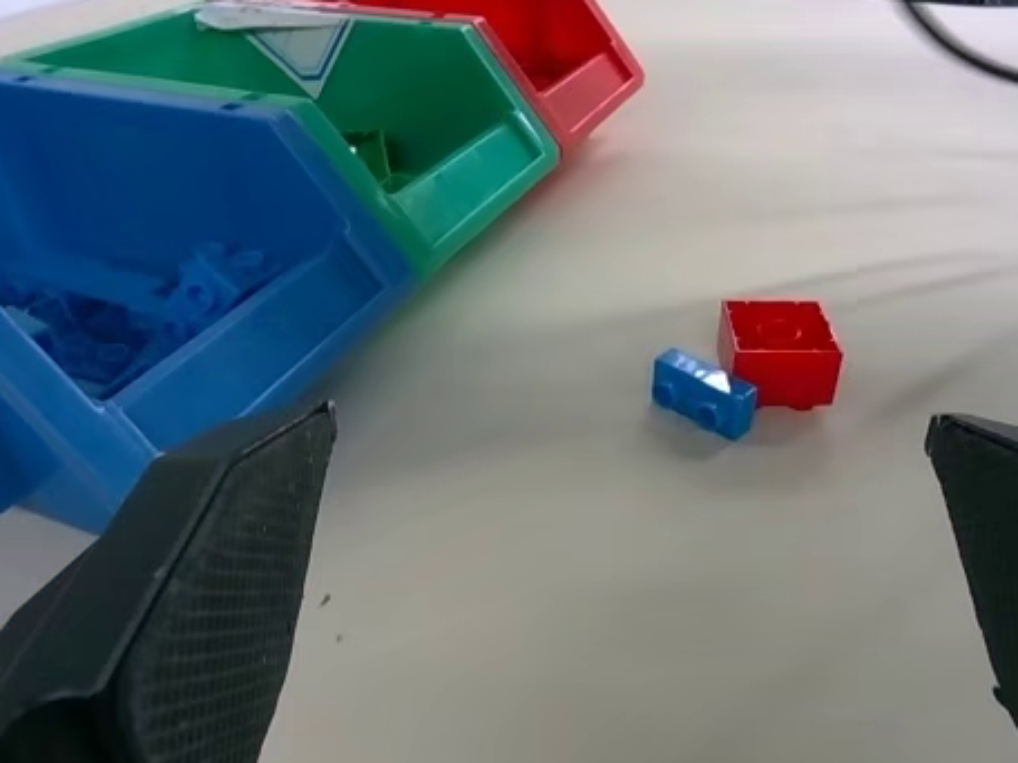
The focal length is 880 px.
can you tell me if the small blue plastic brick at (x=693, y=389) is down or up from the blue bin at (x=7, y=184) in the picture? Down.
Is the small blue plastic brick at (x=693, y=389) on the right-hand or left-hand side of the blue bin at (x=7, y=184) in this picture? Right.
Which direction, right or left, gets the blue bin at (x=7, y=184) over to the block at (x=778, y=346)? Right.
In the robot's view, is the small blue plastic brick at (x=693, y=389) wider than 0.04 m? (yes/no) No.
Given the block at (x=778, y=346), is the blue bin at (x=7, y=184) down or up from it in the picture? Up.
